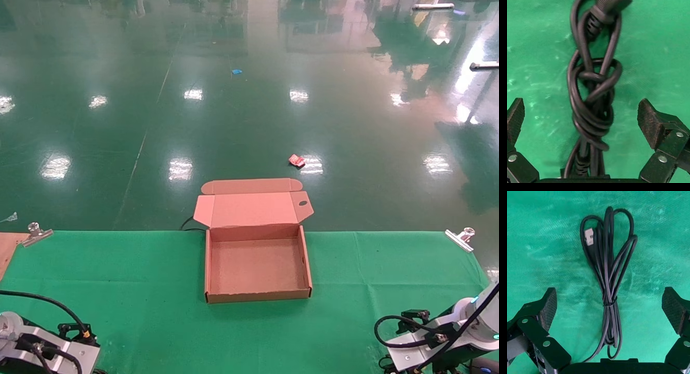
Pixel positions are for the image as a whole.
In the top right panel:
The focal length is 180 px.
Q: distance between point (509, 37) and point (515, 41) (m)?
0.007 metres
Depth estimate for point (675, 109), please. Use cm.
19.6 centimetres
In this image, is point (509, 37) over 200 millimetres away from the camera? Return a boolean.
false
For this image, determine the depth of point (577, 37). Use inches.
5.9 inches
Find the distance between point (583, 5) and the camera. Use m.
0.154 metres
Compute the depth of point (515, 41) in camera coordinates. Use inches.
6.1 inches
